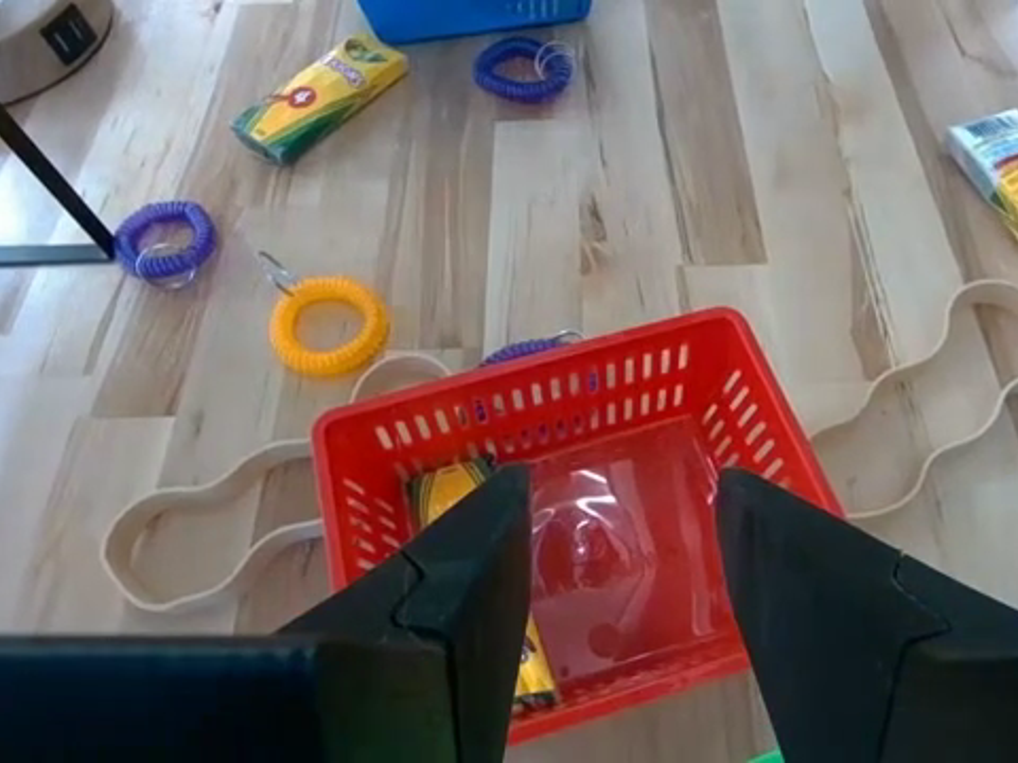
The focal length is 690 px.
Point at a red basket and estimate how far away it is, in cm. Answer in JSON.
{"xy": [656, 395], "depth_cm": 26.9}
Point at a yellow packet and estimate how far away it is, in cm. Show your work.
Location: (336, 85)
Edge pixels: (301, 70), (342, 124)
Size in the image = sqrt((342 - 301)^2 + (124 - 70)^2) = 68 px
Real size: about 3.8 cm
Depth = focal length * real size / size in the image = 690 * 3.8 / 68 = 38.6 cm
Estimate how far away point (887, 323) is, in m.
0.305
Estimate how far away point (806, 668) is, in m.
0.077
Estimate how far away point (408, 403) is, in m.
0.233
